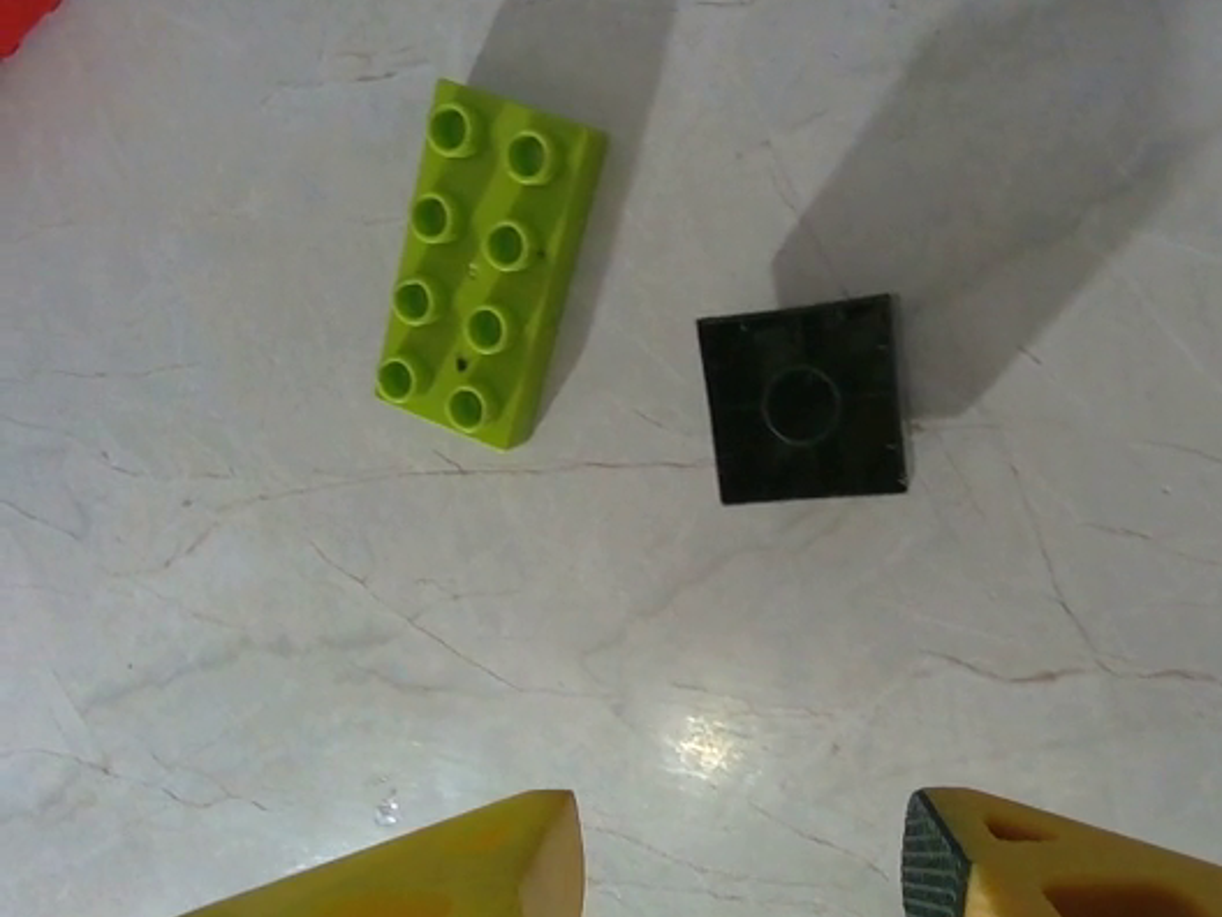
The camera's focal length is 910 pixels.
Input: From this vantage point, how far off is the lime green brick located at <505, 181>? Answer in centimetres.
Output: Roughly 16.7 centimetres.
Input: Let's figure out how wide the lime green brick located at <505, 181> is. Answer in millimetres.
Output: Roughly 32 millimetres.
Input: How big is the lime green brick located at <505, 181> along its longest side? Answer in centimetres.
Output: Roughly 6.1 centimetres.
